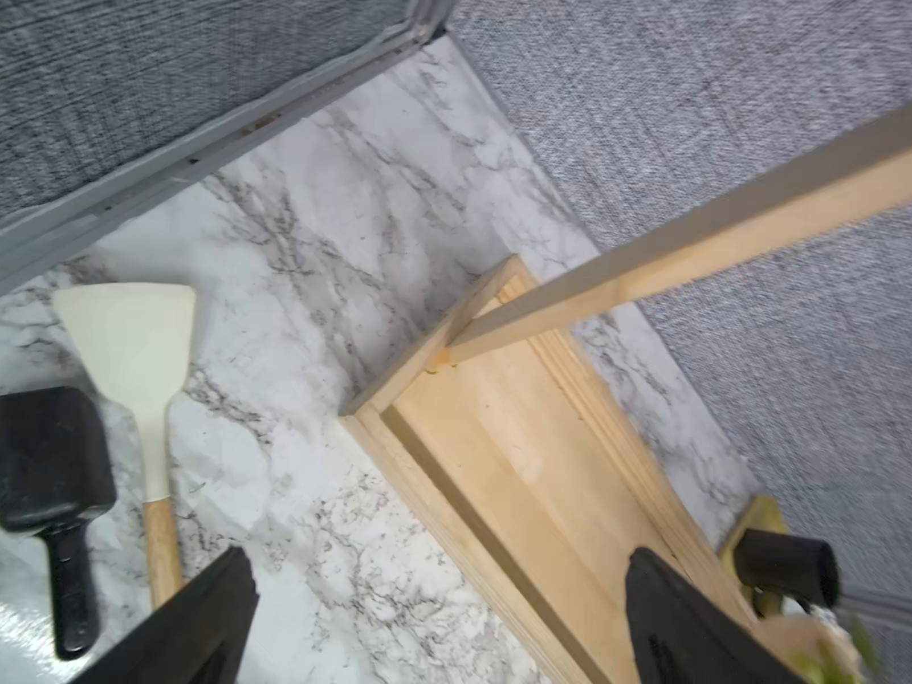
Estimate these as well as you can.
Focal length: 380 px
From where this photo was taken, how far away is the black brush seen at (44, 457) in m? Roughly is fine.
about 0.22 meters

Say whether the arm needs to shift left or right to align with the black brush seen at (44, 457).
left

does the gripper need to shift left to line up with the white spatula seen at (132, 343)
Write 1 for yes and 0 for no.
1

